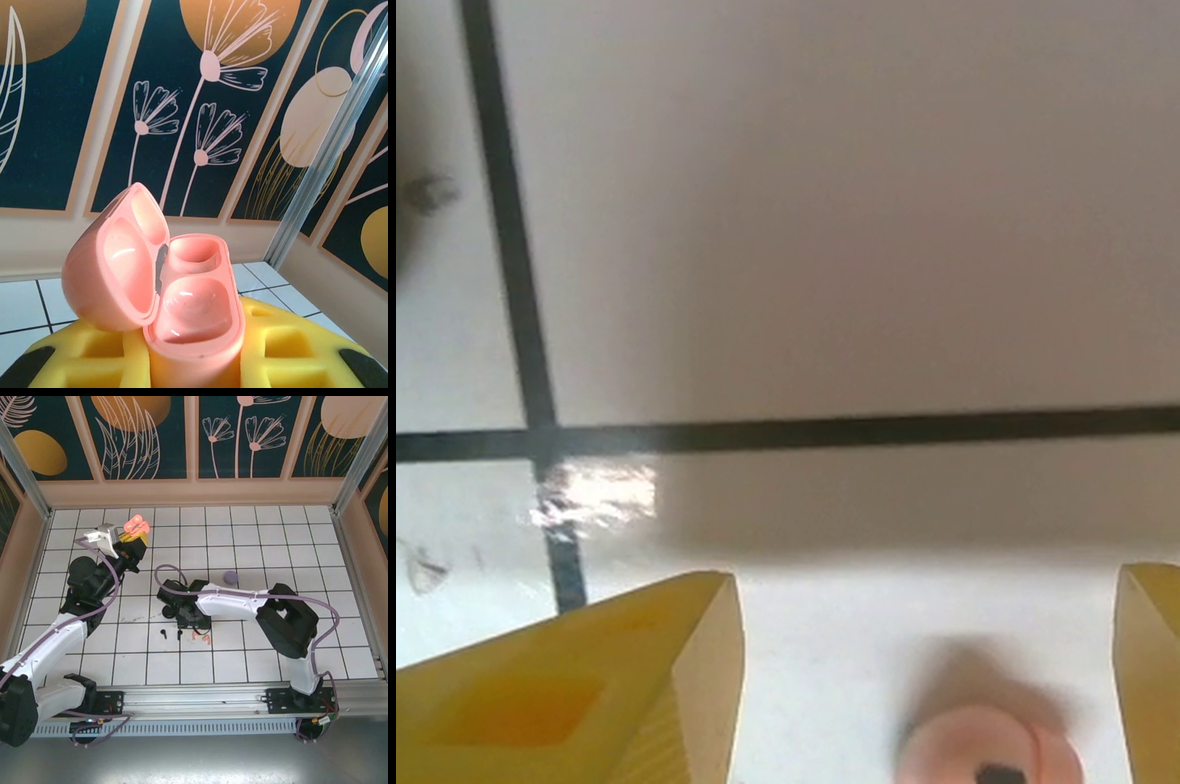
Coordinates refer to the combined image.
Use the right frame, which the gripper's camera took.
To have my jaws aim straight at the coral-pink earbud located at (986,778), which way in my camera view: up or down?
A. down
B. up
A. down
